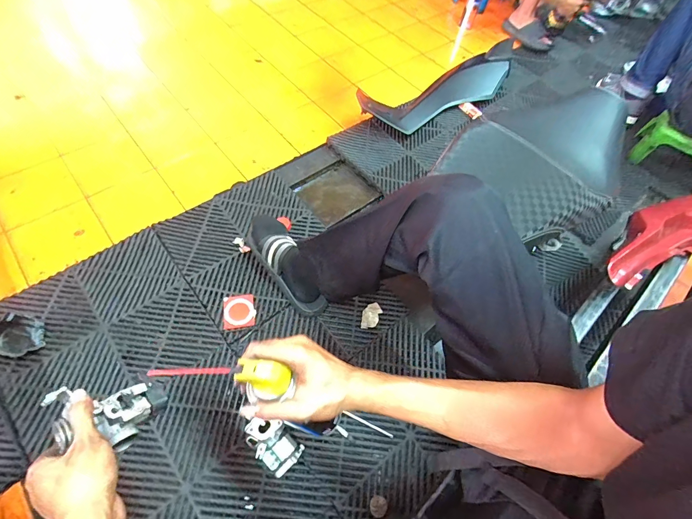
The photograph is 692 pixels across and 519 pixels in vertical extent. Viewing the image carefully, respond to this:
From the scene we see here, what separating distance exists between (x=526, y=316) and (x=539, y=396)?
0.307 ft

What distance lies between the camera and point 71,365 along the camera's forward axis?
756 mm

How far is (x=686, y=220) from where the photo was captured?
0.807 meters

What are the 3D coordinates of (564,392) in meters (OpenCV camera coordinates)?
(0.235, 0.143, 0.370)

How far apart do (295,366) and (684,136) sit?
57.35 inches

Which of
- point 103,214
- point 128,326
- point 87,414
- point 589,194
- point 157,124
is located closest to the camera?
point 87,414

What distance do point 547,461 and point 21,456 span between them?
2.966 ft

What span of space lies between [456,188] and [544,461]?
31.9 centimetres

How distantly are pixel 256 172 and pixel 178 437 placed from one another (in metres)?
0.754

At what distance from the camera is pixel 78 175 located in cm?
102.8

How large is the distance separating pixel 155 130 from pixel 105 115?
0.705 ft

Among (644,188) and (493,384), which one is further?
(644,188)

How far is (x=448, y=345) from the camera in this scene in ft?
1.565

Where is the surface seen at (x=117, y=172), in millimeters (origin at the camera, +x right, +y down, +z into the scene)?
(-696, -266, 1047)

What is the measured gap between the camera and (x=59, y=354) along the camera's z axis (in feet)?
2.496

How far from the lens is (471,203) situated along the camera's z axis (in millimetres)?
427

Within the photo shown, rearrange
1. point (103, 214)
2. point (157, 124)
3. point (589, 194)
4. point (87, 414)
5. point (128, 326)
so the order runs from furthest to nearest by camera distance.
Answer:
point (157, 124) > point (103, 214) > point (128, 326) > point (589, 194) > point (87, 414)

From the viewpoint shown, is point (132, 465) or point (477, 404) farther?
point (132, 465)

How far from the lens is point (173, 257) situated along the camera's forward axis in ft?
2.957

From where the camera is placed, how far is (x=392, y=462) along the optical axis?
70.7 cm

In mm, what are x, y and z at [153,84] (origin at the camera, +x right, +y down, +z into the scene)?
(-764, -694, 1368)

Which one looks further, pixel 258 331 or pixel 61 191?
pixel 61 191

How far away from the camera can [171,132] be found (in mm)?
1125
